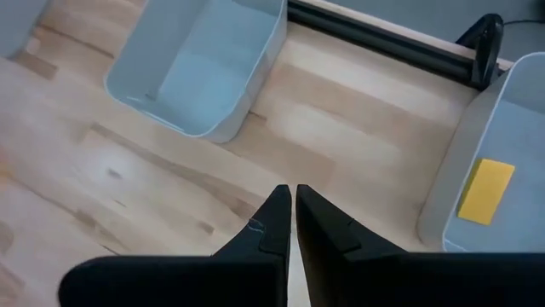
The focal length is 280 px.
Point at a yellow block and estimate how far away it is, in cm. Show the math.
Location: (485, 189)
Edge pixels: (473, 221), (496, 161)
Span in pixels = √((496 − 473)² + (221 − 161)²) = 64 px
Actual span ≈ 6.3 cm
Distance from the camera = focal length × actual span / span in pixels = 280 × 6.3 / 64 = 27.6 cm
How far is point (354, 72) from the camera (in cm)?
33.0
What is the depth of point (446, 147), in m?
0.301
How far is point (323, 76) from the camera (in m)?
0.335
